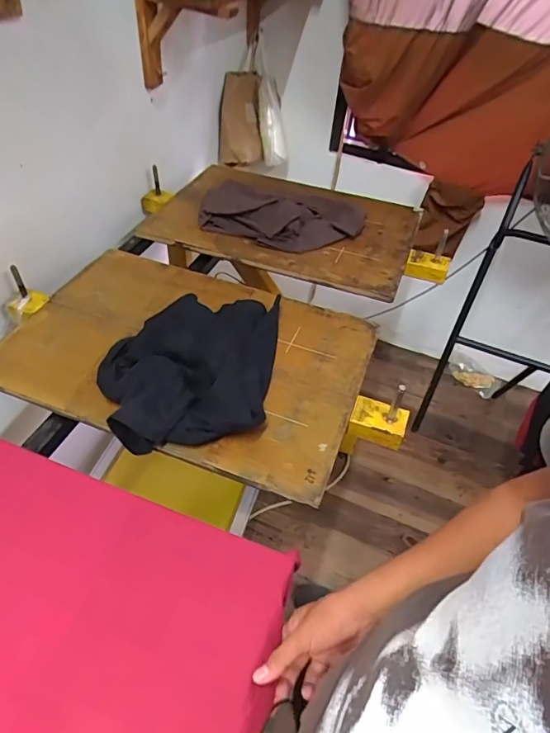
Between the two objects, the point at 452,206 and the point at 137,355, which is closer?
the point at 137,355

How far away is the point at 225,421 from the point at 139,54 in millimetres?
854

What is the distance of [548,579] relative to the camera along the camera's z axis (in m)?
0.232

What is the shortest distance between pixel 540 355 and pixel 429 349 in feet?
1.356

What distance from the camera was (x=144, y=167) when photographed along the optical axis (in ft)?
3.823

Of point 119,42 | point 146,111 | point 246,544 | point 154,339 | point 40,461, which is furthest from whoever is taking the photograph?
point 146,111

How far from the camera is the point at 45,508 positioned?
643 mm

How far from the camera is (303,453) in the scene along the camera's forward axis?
0.696 meters

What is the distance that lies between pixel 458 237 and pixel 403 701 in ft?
5.243

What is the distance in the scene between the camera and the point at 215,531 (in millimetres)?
602

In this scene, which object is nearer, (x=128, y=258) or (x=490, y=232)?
(x=128, y=258)

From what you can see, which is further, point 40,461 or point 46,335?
point 46,335

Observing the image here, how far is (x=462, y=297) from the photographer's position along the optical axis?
1669 mm

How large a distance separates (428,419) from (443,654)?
1.569 meters

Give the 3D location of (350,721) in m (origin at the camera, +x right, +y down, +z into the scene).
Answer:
(0.052, 0.243, 0.324)

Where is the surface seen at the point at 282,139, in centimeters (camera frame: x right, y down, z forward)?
(2.3, -75.5, 156.8)

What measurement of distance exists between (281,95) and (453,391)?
1.242m

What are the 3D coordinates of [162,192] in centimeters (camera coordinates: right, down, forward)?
(-28.6, -44.1, 119.8)

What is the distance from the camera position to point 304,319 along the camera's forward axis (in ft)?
2.885

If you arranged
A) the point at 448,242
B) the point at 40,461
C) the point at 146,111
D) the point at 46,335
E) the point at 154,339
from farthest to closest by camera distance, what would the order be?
the point at 448,242, the point at 146,111, the point at 46,335, the point at 154,339, the point at 40,461

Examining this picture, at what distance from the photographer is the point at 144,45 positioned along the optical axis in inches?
39.88

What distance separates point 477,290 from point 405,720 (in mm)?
1538

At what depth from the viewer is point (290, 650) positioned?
1.646 feet
